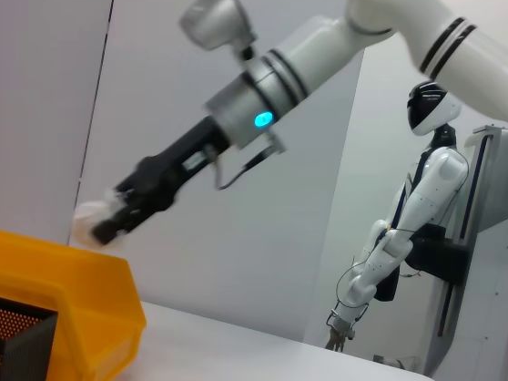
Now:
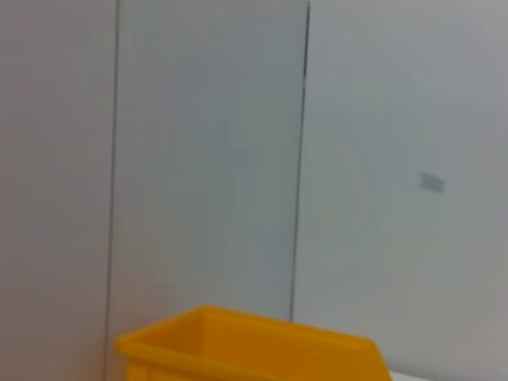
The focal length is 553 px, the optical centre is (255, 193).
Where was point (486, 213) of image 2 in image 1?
[249, 174]
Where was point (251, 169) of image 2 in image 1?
[39, 103]
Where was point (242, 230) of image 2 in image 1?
[22, 160]
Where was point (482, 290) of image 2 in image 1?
[238, 238]
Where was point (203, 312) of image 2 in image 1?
out of view
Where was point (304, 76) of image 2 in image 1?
[107, 25]
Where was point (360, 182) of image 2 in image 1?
[148, 134]
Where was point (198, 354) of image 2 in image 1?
out of view
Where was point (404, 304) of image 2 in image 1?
[173, 248]
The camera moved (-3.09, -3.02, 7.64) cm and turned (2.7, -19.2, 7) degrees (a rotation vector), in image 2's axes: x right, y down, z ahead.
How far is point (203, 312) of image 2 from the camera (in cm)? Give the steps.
Same point in image 1: out of view, so can't triangulate
Depth by eye ≈ 54.9 cm
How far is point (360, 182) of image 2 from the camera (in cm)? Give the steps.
Same point in image 1: (148, 134)
Lens distortion: small
Without the rotation = (148, 134) rotated by (-2.7, 19.2, -7) degrees = (330, 163)
Shift in x = 330 - 360 = -30 px
Pixels from centre = 330 - 255 = 75 px
Depth = (focal length · move right - pixels from centre · move ahead) / shift = (553 · (-3.09) - 75 · 7.64) / (-30) = (-1708.77 - 573) / (-30) = -2281.77 / (-30) = 76.1 cm
